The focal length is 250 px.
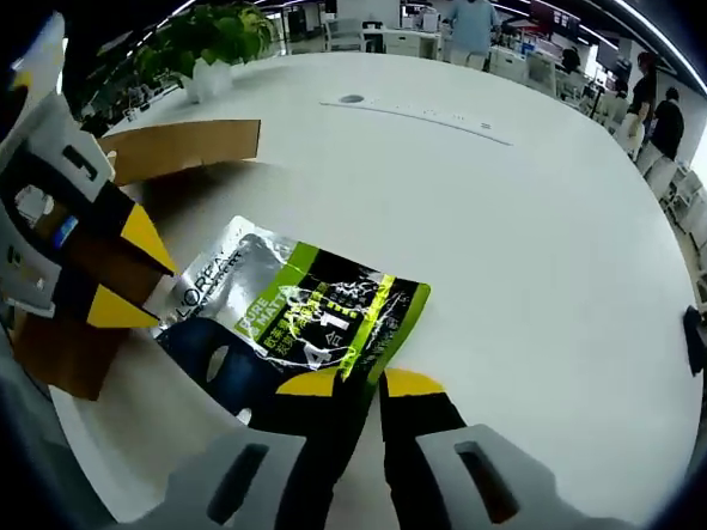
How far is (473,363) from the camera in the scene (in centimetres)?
12.4

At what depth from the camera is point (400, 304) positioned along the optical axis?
143 mm

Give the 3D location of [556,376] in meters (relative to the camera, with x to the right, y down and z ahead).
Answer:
(0.129, 0.073, 0.110)

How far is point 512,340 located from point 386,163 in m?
0.190

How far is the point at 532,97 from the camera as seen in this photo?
17.24 inches

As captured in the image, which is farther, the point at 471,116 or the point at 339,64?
the point at 339,64

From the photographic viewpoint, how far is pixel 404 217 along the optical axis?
0.188 meters

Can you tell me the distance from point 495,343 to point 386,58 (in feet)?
2.820

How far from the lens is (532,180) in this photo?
8.53 inches

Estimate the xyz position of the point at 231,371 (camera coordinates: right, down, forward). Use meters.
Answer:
(-0.071, 0.062, 0.125)

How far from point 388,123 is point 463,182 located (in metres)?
0.139

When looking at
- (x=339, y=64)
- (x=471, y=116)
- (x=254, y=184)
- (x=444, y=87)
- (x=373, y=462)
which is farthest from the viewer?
(x=339, y=64)

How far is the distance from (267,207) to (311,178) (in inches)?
1.97

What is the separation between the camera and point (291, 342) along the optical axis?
0.135 meters

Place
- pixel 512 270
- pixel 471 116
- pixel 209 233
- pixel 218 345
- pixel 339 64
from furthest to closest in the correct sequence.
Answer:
pixel 339 64 → pixel 471 116 → pixel 209 233 → pixel 512 270 → pixel 218 345

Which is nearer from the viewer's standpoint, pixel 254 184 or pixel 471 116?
pixel 254 184

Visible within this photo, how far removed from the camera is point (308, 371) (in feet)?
0.411

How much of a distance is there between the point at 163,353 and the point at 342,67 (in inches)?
27.68

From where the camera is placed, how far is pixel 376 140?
0.258 m

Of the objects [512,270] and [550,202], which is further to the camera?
[550,202]

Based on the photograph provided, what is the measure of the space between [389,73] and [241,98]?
1.119 ft

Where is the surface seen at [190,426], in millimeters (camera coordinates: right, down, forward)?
(-99, 98, 105)

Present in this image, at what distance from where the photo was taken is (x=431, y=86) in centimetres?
39.4
